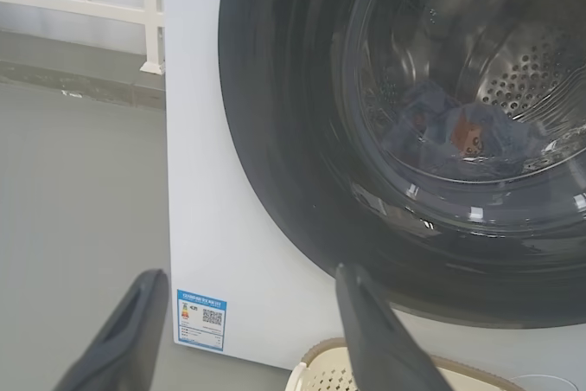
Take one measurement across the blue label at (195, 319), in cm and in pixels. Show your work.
Real span ≈ 6.8 cm
Opposite edges: (175, 318), (224, 322)
Span in pixels = √((224 - 175)² + (322 - 318)²) = 49 px
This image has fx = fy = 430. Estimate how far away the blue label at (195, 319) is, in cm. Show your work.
Distance from the camera = focal length × real span / span in pixels = 430 × 6.8 / 49 = 59.7 cm
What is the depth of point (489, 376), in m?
0.48
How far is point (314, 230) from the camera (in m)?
0.39
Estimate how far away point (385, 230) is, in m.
0.39
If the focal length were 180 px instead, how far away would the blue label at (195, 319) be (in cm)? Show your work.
Distance from the camera = focal length × real span / span in pixels = 180 × 6.8 / 49 = 25.0 cm
